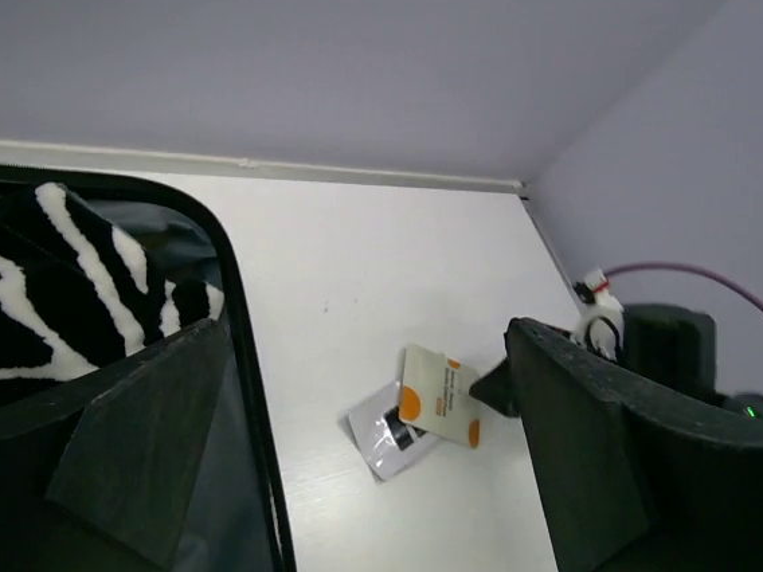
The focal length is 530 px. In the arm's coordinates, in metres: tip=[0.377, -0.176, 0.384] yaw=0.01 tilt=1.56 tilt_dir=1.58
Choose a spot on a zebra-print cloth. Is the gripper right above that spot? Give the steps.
Zebra-print cloth: pixel (58, 294)
Going straight down, the gripper lands at: (157, 550)
Gap right in the picture ≈ -0.117 m
Gap up in the picture ≈ 0.128 m
Picture right, in the arm's axes = (cos(yaw), sin(yaw)) = (cos(0.01), sin(0.01)) = (1.000, 0.010)
Picture up, in the arm's axes = (-sin(yaw), cos(yaw)) = (-0.010, 1.000)
Move = gap right * picture right + gap up * picture up = -0.117 * (1.000, 0.010) + 0.128 * (-0.010, 1.000) = (-0.118, 0.127) m
New position = tip + move = (0.377, -0.176) + (-0.118, 0.127) = (0.259, -0.049) m
Distance to move = sqrt((-0.118)^2 + 0.127^2) = 0.173 m
Lined up (within 0.02 m)? 0.173 >= 0.02, so no
